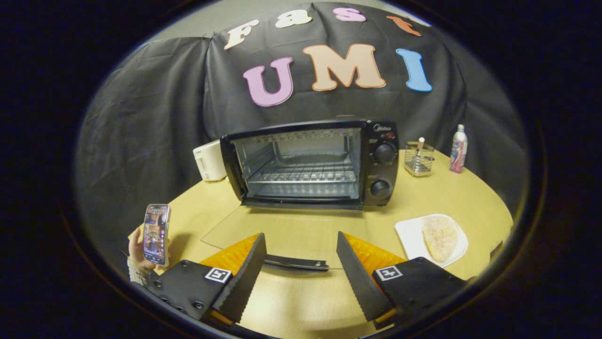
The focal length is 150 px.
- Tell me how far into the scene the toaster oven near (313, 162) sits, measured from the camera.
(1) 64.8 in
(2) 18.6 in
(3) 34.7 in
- (2)
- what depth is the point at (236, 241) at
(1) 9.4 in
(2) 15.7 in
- (1)
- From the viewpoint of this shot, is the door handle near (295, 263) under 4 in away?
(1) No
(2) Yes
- (1)
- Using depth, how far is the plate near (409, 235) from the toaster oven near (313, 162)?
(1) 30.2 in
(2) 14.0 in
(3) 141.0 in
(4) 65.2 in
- (2)
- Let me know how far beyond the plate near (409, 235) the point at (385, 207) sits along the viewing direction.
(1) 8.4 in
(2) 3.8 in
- (2)
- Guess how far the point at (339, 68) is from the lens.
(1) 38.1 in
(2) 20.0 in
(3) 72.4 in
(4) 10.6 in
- (2)
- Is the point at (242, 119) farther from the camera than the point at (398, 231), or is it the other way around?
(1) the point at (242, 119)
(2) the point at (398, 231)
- (1)
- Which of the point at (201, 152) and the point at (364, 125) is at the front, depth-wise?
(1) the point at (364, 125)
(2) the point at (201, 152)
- (1)
